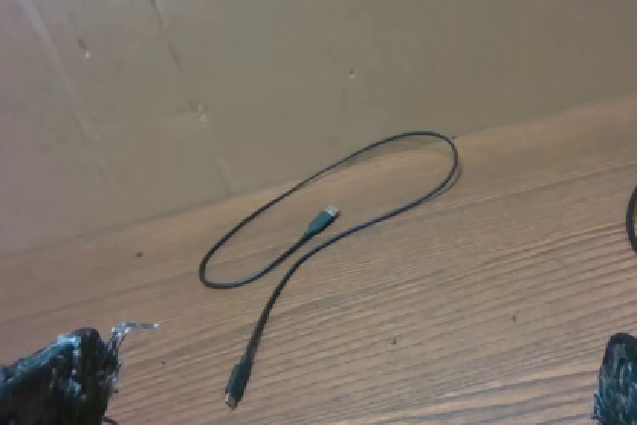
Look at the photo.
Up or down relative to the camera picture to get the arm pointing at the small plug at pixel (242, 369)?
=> Down
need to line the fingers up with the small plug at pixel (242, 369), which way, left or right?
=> Left
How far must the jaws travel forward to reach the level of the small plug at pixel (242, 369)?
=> About 19.6 centimetres
